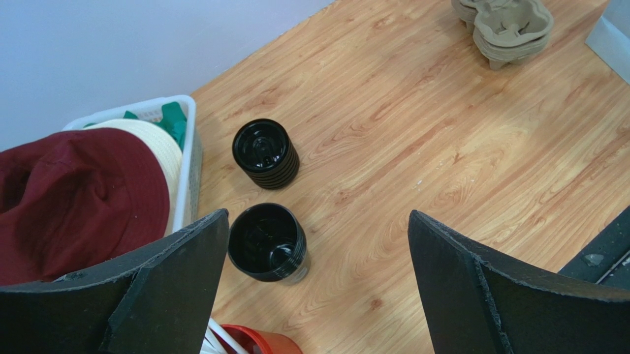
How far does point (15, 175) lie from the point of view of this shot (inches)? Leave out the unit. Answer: 14.3
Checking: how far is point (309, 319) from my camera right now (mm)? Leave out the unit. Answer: 444
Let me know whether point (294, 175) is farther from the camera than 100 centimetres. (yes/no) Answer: no
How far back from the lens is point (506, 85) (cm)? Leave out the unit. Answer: 56.7
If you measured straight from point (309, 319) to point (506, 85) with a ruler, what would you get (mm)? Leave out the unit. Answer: 518
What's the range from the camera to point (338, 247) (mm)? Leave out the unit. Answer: 485
